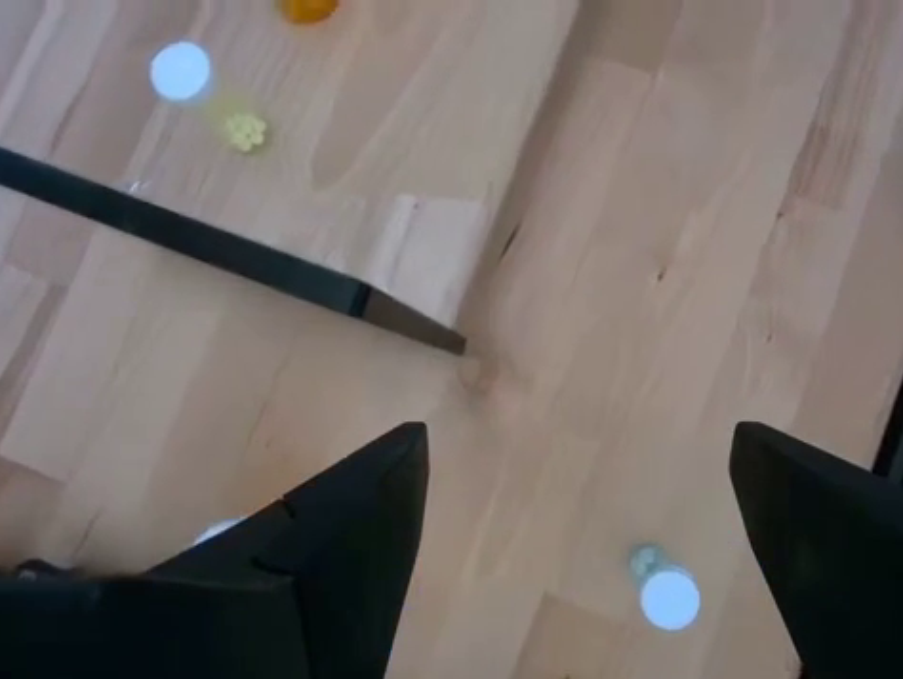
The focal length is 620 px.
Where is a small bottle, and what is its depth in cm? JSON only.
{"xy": [181, 67], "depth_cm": 26.9}
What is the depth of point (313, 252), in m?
0.318
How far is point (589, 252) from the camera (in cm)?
35.7
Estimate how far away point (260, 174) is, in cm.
32.4
